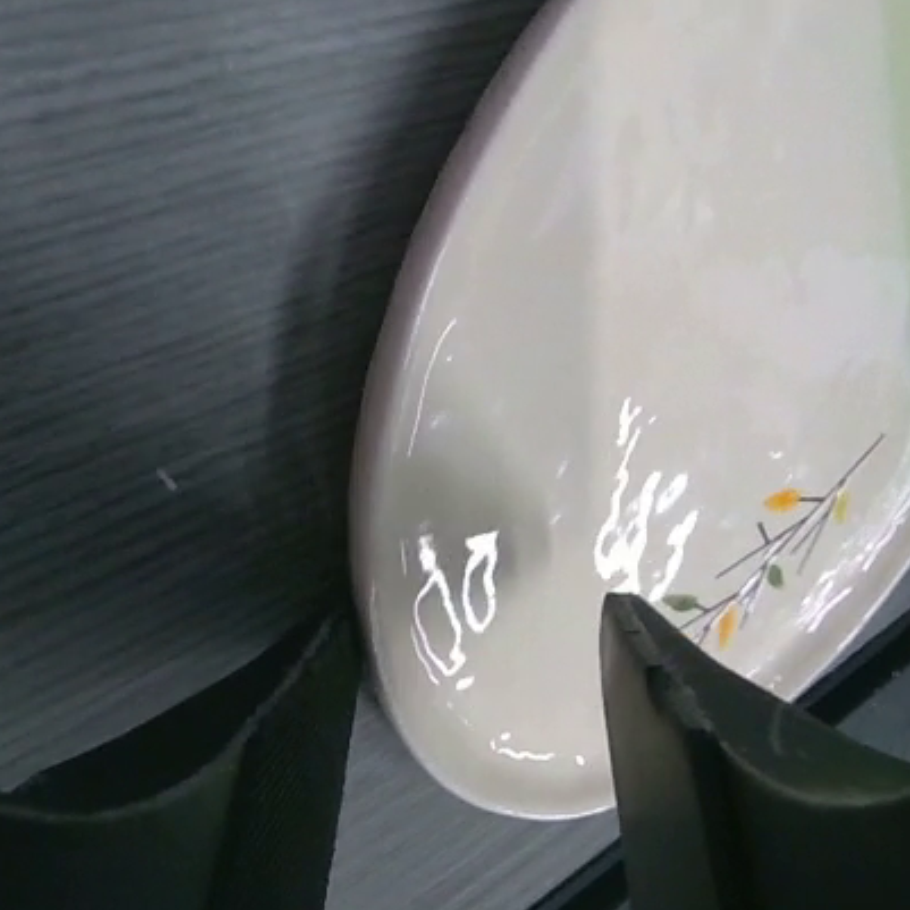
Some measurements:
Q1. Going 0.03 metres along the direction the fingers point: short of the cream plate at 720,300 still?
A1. Yes

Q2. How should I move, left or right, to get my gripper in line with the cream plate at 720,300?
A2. I'd say right.

